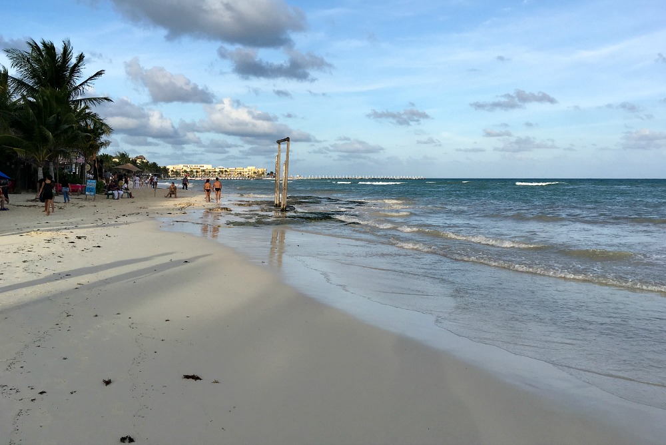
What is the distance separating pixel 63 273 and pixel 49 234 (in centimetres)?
450

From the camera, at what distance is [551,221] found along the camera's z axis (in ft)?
66.3

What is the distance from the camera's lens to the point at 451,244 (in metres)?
12.3

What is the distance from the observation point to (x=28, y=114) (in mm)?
21656

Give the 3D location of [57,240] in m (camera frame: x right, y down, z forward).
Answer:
(-5.64, 0.37, 9.48)

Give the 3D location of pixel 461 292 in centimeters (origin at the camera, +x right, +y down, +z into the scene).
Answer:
(196, 106, 707)

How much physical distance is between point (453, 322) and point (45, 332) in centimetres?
423

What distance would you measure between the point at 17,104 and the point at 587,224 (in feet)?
92.5

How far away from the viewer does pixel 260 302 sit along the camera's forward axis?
19.4 ft

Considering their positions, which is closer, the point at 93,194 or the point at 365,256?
the point at 365,256

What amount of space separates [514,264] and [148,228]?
9701 millimetres

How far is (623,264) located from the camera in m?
9.64

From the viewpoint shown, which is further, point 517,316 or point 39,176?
point 39,176

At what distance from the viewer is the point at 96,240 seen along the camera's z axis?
992 centimetres

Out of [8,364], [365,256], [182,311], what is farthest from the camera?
[365,256]

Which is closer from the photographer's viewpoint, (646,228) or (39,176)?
(646,228)

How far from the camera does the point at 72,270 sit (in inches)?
267

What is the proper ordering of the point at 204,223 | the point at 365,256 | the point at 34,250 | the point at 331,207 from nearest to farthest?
the point at 34,250
the point at 365,256
the point at 204,223
the point at 331,207

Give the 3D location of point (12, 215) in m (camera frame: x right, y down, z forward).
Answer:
(-10.04, -0.22, 14.49)

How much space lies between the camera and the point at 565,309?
20.3ft

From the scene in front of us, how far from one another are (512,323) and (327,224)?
41.3 feet

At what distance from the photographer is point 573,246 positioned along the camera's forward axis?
12180mm

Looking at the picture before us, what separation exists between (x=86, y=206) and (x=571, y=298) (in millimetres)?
19635
